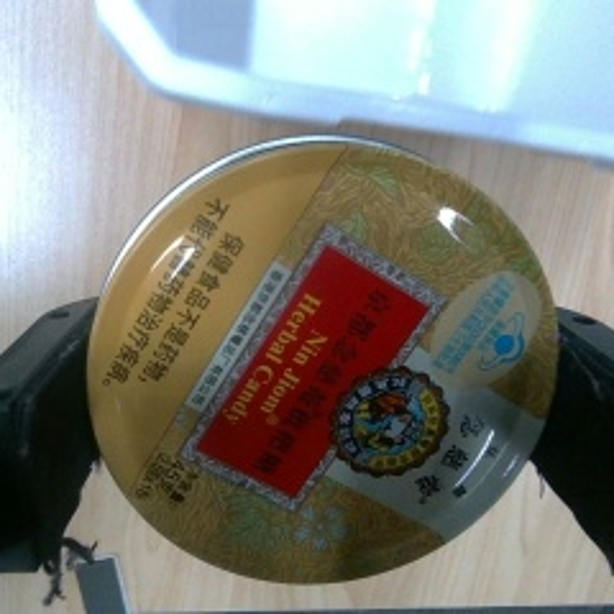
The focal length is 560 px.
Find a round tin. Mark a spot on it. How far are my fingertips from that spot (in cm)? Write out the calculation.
Where the fingertips would meet: at (298, 349), depth: about 11.2 cm
Round tin: at (326, 336), depth: about 6.7 cm
Forward = object depth - fingertip depth = 6.7 - 11.2 = -4.5 cm
Right of the fingertips: about 0.0 cm
Down from the fingertips: about -0.5 cm
Distance = sqrt(forward^2 + right^2 + down^2) = sqrt((-4.5)^2 + 0.0^2 + (-0.5)^2) = 4.5 cm
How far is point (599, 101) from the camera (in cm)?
25.8
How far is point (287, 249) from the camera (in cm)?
6.4
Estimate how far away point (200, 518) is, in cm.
7.3
